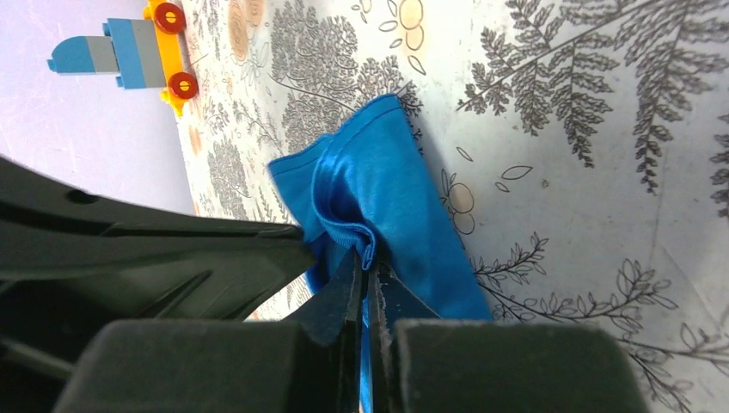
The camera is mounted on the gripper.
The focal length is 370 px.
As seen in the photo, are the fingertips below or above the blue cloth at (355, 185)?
below
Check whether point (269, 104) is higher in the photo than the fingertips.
yes
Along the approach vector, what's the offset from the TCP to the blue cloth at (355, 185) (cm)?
0.7cm
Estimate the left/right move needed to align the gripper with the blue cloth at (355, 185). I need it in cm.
0.4cm to the left
